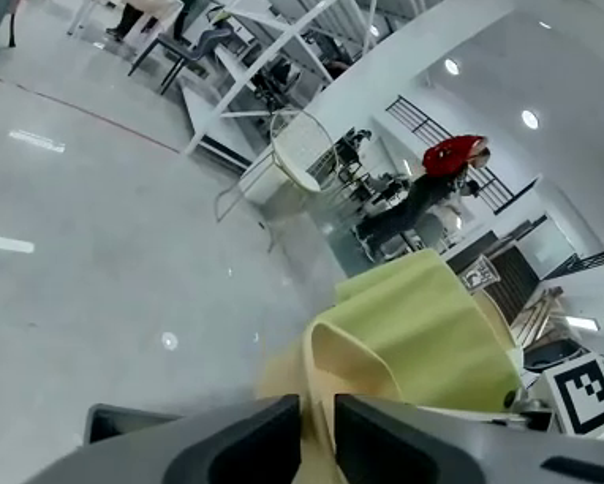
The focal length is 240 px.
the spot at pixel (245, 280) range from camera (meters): 1.11
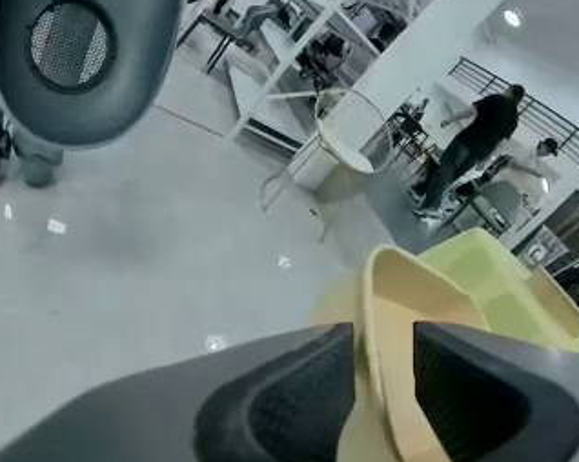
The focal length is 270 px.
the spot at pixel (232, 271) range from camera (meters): 1.05
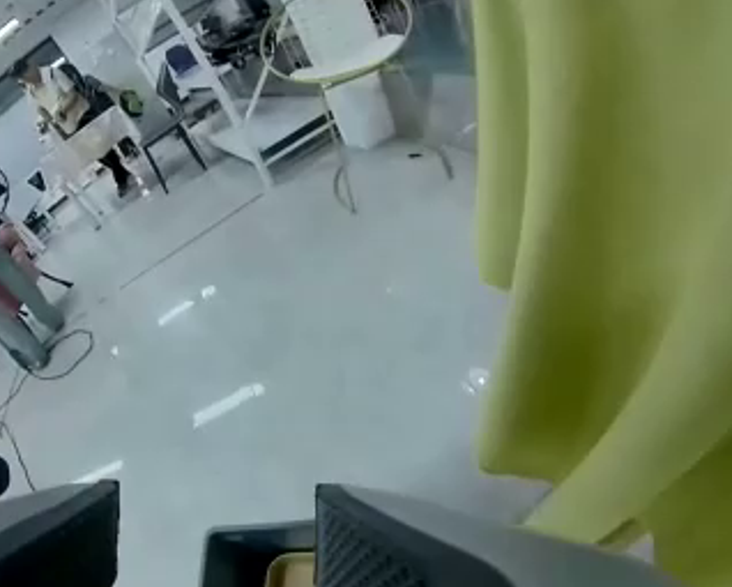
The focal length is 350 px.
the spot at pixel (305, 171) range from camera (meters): 1.66
